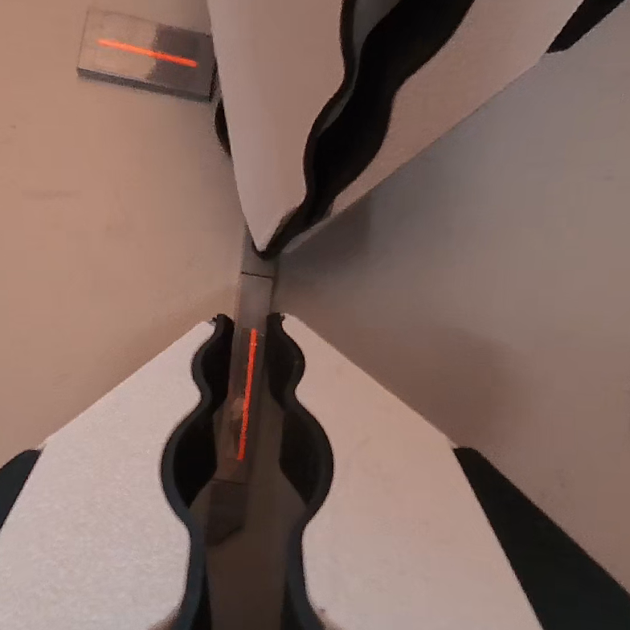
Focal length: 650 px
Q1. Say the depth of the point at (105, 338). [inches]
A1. Roughly 5.8 in

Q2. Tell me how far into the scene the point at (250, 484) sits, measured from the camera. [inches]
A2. Roughly 5.8 in

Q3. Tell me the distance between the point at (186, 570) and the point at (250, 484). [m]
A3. Roughly 0.076 m

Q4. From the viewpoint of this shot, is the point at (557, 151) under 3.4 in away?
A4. Nope

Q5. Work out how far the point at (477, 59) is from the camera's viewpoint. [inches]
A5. Roughly 4.5 in

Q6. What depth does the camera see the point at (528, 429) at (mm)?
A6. Roughly 166 mm

